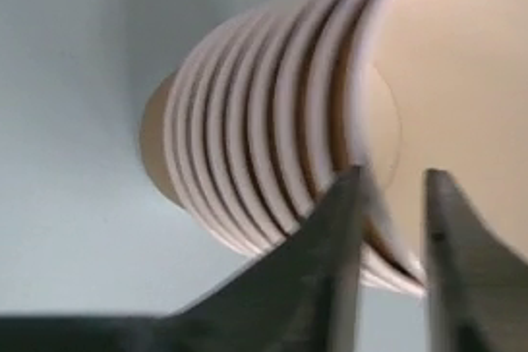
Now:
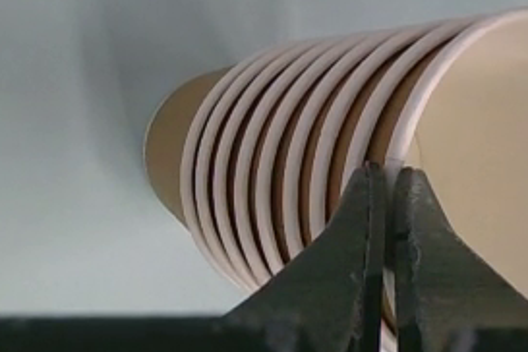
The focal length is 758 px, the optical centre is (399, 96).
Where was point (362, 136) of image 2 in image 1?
moved
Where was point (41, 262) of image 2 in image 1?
out of view
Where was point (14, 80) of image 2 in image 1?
out of view
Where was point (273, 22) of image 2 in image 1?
out of view
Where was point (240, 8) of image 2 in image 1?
out of view
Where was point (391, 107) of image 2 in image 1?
moved
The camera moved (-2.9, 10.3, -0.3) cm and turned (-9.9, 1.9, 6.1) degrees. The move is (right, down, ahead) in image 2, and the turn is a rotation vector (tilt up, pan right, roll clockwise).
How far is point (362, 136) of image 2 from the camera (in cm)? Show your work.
In image 1: it moved, so can't triangulate
Depth ≈ 15.8 cm
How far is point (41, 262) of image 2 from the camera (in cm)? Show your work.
In image 1: out of view, so can't triangulate
Depth ≈ 29.0 cm
